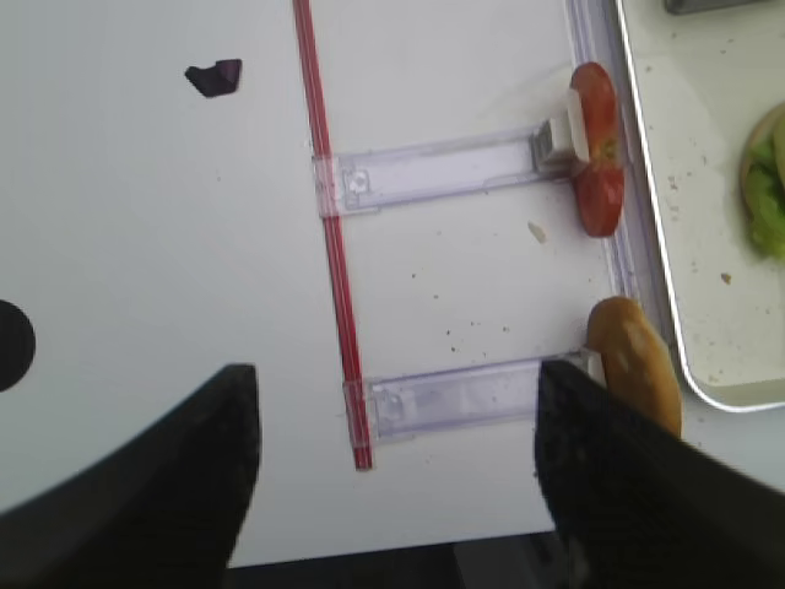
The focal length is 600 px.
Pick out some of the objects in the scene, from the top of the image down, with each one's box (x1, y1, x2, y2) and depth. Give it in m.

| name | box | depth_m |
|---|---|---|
| white tray | [617, 0, 785, 411] | 0.358 |
| clear plastic strip | [565, 0, 640, 299] | 0.366 |
| dark purple piece | [185, 59, 243, 98] | 0.379 |
| clear plastic strip | [314, 126, 570, 217] | 0.369 |
| brown bread bun | [588, 297, 682, 437] | 0.273 |
| black round object | [0, 301, 36, 391] | 0.375 |
| clear plastic strip | [346, 351, 603, 443] | 0.359 |

